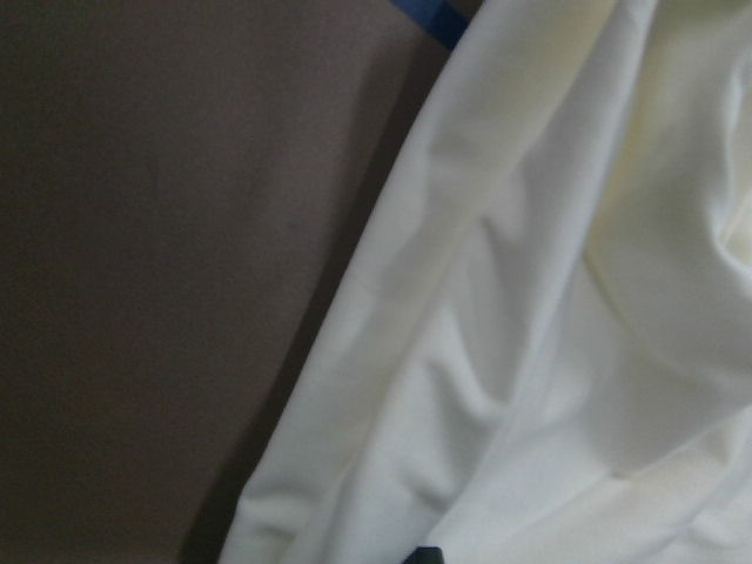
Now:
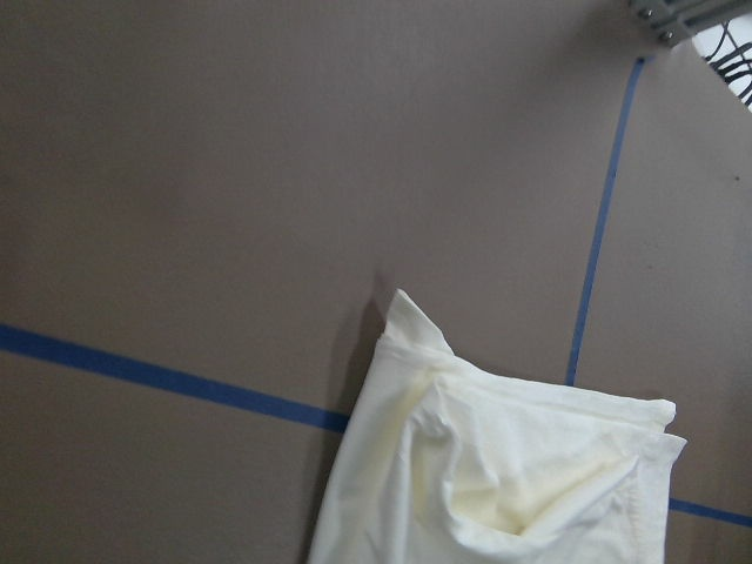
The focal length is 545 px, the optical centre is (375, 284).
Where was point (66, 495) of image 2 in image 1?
out of view
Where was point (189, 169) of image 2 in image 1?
out of view
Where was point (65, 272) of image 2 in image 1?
out of view
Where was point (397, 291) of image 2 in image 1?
out of view
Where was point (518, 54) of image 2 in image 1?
out of view
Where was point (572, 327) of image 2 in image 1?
out of view
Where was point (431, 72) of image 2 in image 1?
out of view
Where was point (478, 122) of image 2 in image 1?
out of view
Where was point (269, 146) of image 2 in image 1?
out of view
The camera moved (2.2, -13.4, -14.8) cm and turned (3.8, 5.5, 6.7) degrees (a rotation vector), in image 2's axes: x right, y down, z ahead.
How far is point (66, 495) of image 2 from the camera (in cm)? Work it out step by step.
In image 1: out of view, so can't triangulate
Depth ≈ 23.3 cm
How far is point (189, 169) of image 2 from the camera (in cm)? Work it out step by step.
In image 1: out of view, so can't triangulate
Depth ≈ 25.9 cm
